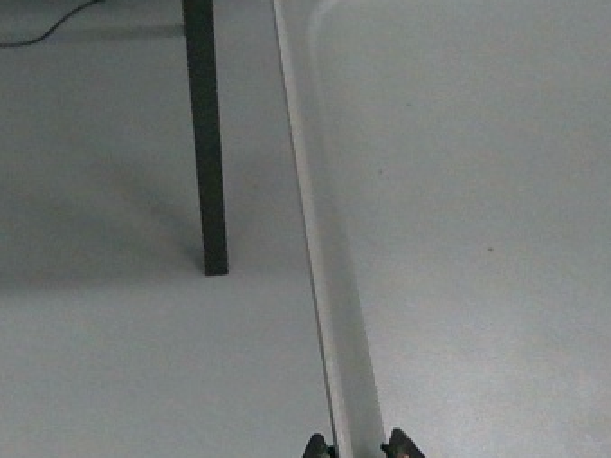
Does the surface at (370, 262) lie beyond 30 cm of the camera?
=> Nope
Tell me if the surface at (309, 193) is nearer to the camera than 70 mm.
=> Nope
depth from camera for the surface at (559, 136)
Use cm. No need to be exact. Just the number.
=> 14
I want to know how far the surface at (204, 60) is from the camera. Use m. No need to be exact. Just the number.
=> 0.91
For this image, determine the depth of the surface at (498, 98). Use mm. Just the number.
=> 146
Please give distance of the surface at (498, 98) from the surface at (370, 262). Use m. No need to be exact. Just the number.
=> 0.05
